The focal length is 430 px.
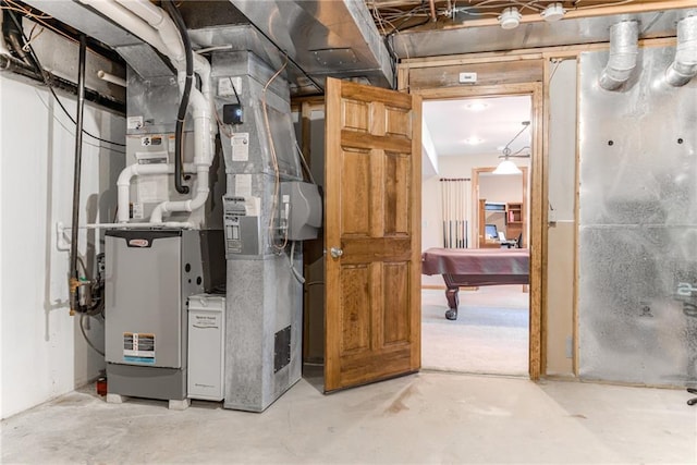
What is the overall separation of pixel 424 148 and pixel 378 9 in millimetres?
2948

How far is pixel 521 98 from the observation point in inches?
184

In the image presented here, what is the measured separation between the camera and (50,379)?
2.76 m

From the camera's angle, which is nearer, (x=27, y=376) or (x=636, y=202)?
(x=27, y=376)

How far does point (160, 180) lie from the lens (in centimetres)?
290

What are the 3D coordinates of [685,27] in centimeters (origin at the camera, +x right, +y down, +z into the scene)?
(213, -129, 273)

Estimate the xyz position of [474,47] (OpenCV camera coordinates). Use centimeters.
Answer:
(93, -137, 320)

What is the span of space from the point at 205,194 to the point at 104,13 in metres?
1.08

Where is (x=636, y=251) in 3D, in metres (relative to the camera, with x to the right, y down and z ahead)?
(2.06, 0.13, 3.09)

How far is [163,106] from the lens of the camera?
9.44 feet

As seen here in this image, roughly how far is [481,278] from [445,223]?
343cm

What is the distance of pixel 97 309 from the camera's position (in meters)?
2.88

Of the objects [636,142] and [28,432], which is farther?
[636,142]

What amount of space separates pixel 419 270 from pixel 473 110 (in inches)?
108

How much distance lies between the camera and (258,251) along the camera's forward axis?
2.63m

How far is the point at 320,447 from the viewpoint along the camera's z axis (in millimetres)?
2188

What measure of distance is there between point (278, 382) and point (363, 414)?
611mm

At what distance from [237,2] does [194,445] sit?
219cm

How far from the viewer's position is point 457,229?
27.3 ft

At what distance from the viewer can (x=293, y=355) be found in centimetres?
310

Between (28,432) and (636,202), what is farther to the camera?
(636,202)
